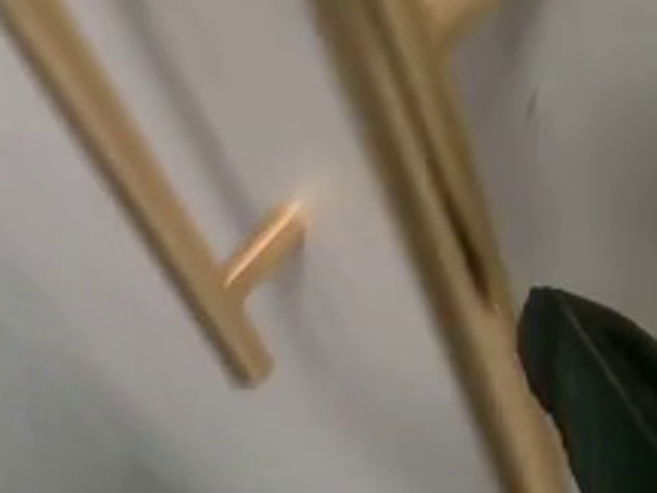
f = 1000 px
**Question:** Is the spot at pixel x=111, y=433 less than 100 centimetres out from the lens? Format: JSON
**Answer:** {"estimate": true}

**Question:** Depth estimate for the spot at pixel x=4, y=318, please. (in centimeters) Format: JSON
**Answer:** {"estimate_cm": 65}

**Question:** Distance from camera: which is greater, the spot at pixel x=86, y=95 or the spot at pixel x=44, y=430? Format: JSON
**Answer:** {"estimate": "spot at pixel x=44, y=430"}

**Question:** From where the camera stands, is the spot at pixel x=86, y=92 or the spot at pixel x=44, y=439 closer? Format: JSON
**Answer:** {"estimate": "spot at pixel x=86, y=92"}

**Question:** What's the distance from my viewpoint to the spot at pixel x=1, y=318? (in centimeters) Format: JSON
**Answer:** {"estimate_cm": 65}

